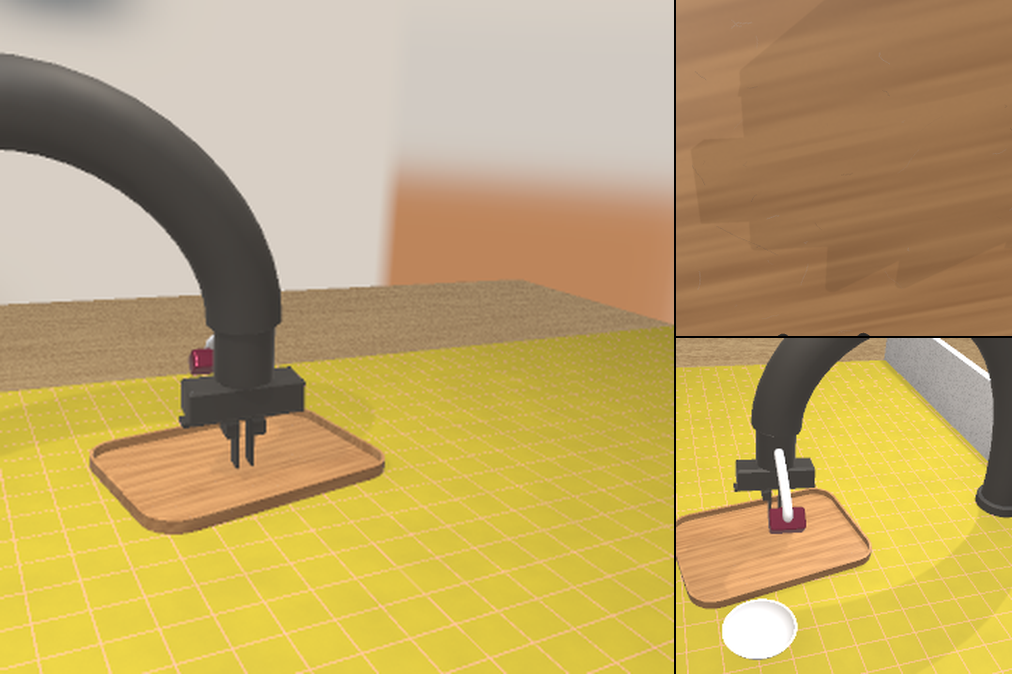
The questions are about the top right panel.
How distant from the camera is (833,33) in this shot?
0.307 feet

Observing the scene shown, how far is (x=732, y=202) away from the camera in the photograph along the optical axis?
0.378ft

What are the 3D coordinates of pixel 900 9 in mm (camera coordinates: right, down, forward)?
(10, -27, 92)

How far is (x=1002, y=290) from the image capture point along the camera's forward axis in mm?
140

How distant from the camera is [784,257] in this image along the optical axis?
4.99 inches

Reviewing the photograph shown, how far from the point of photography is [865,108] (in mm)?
104

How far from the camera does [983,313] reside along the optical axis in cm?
14.5

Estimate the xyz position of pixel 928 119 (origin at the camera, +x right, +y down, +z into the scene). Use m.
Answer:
(0.016, -0.009, 0.106)

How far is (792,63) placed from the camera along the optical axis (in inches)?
3.80

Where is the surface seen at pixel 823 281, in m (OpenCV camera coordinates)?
(-0.005, 0.027, 0.133)

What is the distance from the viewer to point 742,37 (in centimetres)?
9.3

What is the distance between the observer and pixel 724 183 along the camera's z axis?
11.2cm
